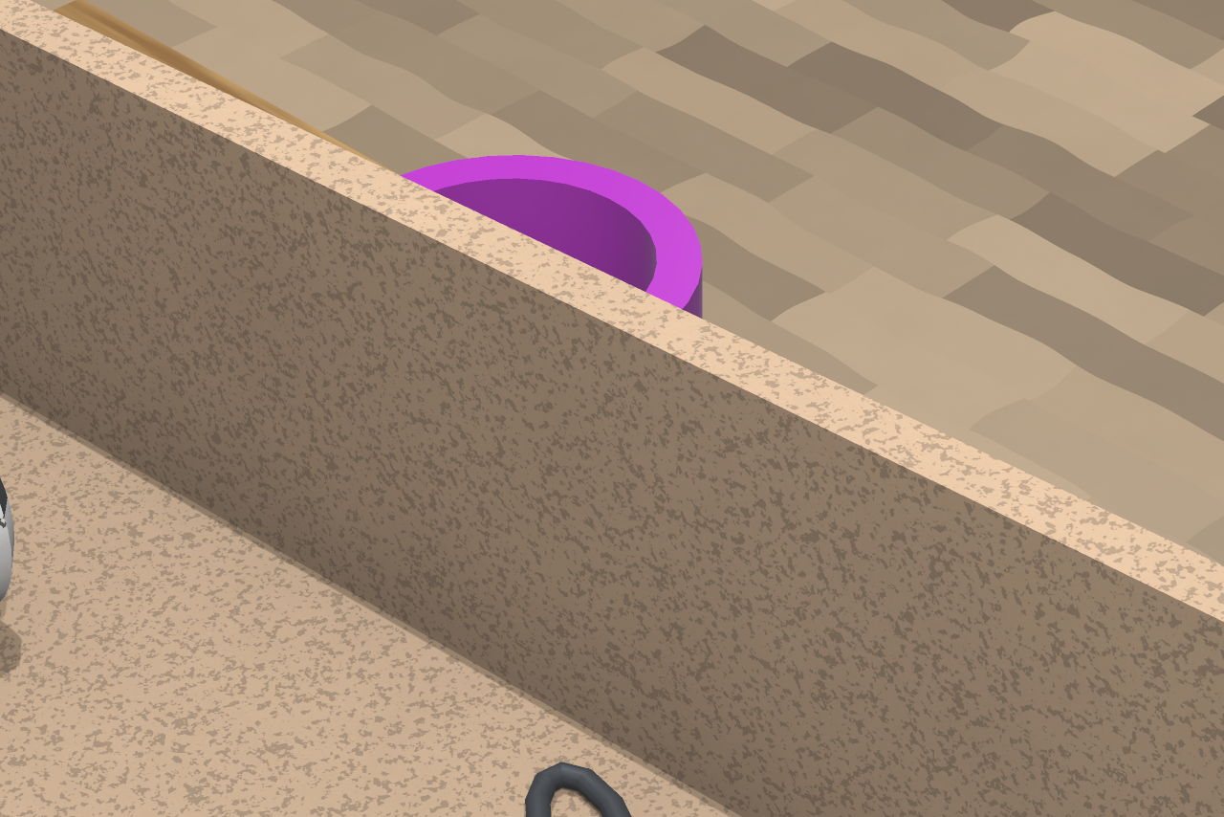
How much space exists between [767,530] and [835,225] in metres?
1.351

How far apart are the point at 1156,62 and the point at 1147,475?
17.62 inches

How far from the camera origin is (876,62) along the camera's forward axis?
216.6cm

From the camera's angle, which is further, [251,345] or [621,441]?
[251,345]

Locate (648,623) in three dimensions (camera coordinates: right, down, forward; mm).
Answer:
(8, 47, 714)

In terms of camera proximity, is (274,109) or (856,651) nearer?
(856,651)

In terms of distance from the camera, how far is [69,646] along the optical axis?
0.774 metres

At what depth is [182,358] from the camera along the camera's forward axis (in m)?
0.790

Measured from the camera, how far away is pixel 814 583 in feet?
2.194

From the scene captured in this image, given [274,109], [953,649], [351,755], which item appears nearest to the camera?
[953,649]

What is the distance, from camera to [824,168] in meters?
2.062

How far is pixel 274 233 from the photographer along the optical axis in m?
0.739

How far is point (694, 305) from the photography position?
2.668 feet

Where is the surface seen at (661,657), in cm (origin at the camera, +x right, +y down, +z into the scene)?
(1.1, 5.5, 71.6)

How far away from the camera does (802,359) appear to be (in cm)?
189.9

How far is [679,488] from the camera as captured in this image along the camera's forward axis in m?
0.684

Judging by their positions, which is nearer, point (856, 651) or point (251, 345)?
point (856, 651)

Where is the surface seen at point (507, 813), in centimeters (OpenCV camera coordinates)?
(-2.3, 9.0, 72.6)

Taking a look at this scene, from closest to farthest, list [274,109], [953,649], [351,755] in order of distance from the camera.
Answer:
[953,649], [351,755], [274,109]

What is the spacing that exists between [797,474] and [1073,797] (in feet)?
0.275

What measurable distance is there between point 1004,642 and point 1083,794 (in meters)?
0.035

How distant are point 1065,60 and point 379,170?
1495 millimetres

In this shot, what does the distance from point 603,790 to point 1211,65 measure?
59.78 inches
